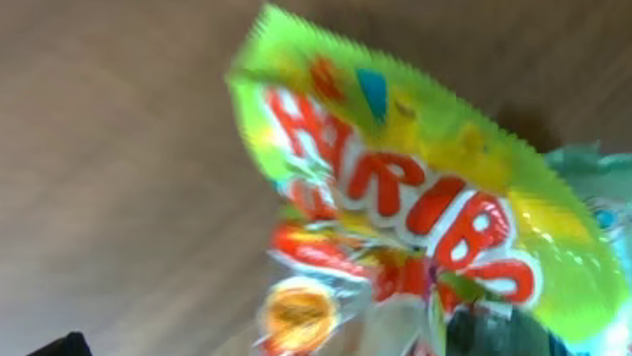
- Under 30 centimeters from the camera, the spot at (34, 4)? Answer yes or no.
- yes
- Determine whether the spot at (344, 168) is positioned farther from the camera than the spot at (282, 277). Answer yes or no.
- no
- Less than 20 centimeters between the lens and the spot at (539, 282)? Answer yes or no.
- yes
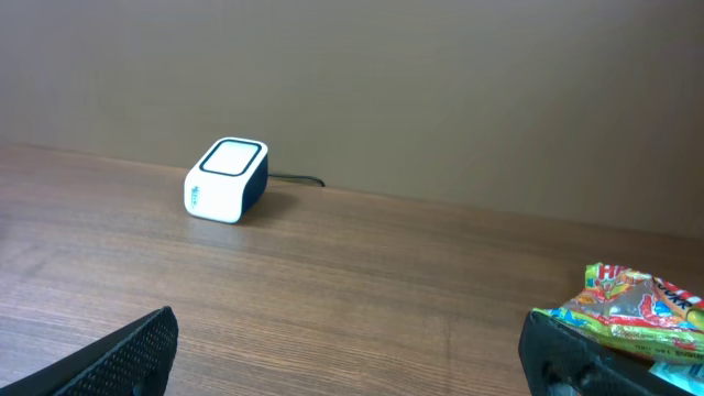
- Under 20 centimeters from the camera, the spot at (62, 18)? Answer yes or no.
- no
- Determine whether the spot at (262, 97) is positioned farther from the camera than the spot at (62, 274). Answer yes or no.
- yes
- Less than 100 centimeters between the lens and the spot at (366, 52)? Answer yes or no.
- yes
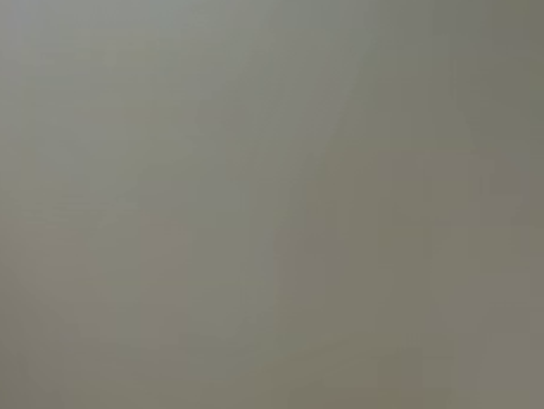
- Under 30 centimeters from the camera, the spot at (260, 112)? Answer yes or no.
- no
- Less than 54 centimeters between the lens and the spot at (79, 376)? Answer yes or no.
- no
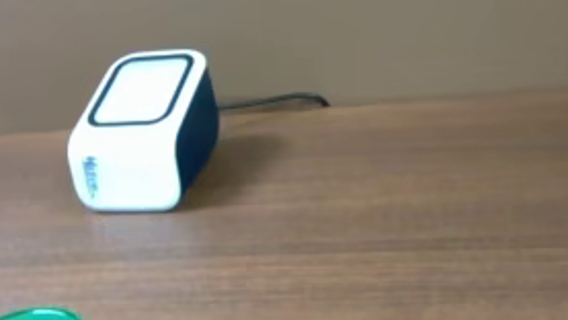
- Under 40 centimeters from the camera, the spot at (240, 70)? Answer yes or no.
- no
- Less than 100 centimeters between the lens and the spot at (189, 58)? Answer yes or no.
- yes
